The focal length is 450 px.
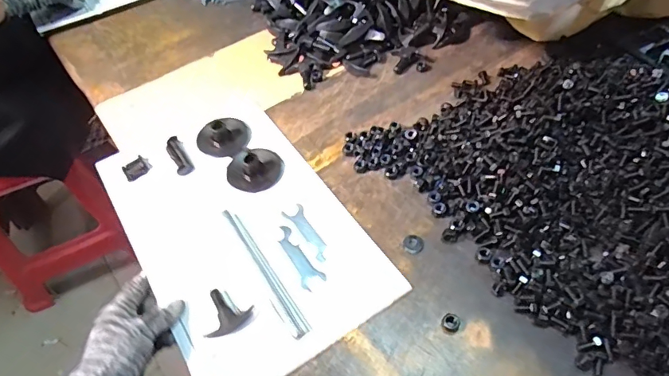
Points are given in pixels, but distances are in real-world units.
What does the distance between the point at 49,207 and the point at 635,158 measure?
160.0cm

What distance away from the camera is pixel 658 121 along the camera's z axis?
0.507 m

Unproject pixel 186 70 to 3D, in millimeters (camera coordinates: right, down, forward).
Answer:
(-238, -189, 731)

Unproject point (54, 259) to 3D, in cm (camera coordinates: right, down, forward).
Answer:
(-70.5, 17.9, 114.4)

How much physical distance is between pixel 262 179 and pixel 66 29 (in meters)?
0.553

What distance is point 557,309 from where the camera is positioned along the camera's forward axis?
1.435 ft

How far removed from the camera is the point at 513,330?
44.4 cm

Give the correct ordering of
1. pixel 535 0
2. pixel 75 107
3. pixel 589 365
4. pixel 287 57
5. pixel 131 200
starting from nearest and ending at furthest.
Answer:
1. pixel 589 365
2. pixel 535 0
3. pixel 131 200
4. pixel 287 57
5. pixel 75 107

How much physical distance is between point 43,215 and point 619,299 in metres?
1.603

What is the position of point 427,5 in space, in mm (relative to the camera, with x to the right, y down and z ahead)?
(151, -298, 741)

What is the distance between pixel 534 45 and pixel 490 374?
51.3 cm

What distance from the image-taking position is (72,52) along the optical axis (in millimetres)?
776

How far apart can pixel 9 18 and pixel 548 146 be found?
2.945ft

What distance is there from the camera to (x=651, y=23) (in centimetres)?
69.6

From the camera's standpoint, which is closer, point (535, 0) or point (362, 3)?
point (535, 0)

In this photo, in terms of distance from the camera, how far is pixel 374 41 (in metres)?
0.709

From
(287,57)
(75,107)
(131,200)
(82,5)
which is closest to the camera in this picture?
(131,200)

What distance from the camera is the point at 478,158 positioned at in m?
0.533

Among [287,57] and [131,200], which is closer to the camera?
[131,200]

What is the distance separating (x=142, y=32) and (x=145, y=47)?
0.054 meters

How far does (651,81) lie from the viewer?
0.544m

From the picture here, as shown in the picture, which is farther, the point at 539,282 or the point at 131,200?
the point at 131,200

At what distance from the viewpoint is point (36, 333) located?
4.097 ft
